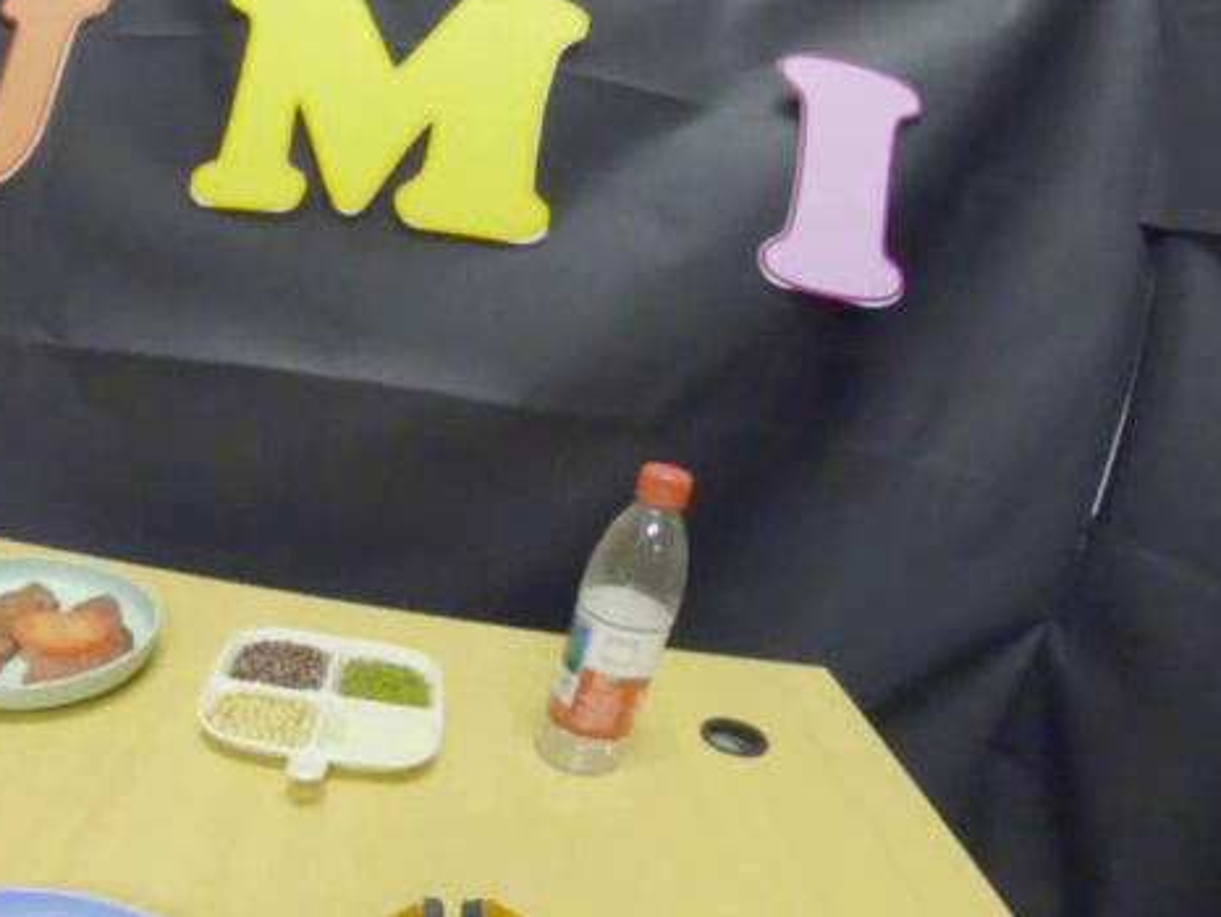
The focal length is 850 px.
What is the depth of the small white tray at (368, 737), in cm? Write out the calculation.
Real span ≈ 16.1 cm
Edges: (203, 689), (441, 729)
Span in the image = √((441 − 203)² + (729 − 689)²) = 241 px
Distance from the camera = focal length × real span / span in the image = 850 × 16.1 / 241 = 56.8 cm
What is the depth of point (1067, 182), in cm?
70.8
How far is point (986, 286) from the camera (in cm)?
77.8
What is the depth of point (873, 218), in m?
0.761
